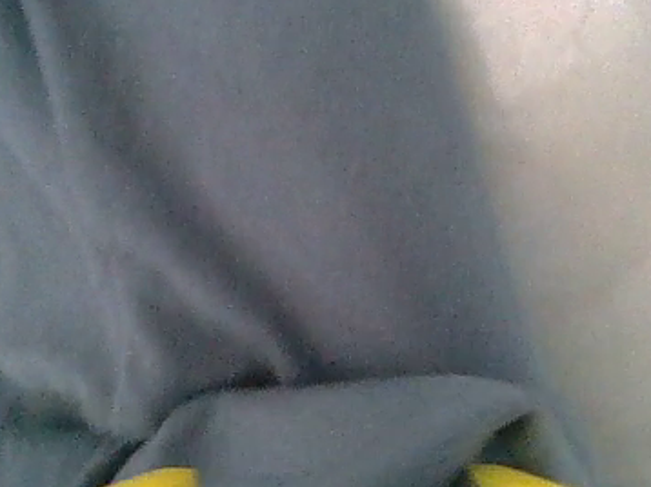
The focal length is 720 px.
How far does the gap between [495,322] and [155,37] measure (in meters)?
0.09

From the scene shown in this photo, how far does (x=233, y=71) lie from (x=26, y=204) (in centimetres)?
8.6

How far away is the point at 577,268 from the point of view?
0.13 metres

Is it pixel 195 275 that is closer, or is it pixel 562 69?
pixel 562 69

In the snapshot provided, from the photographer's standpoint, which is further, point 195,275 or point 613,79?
point 195,275

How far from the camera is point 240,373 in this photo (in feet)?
0.52

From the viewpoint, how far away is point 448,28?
12.3 centimetres

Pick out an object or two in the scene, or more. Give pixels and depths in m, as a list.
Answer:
- t-shirt (159,124): 0.154 m

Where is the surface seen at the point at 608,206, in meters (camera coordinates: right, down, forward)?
(0.048, -0.006, 0.121)

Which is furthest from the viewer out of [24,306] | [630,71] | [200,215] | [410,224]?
[24,306]

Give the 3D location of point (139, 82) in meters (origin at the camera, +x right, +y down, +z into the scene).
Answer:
(-0.040, -0.035, 0.153)

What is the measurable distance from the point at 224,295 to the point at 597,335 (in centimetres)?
7.6

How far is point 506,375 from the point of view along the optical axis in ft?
0.43

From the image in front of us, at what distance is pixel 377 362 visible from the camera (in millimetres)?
140

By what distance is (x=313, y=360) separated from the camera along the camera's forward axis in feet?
0.48

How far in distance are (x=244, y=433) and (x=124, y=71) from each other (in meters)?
0.08

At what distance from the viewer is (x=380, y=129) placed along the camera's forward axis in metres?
0.13

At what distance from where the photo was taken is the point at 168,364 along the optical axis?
165 millimetres
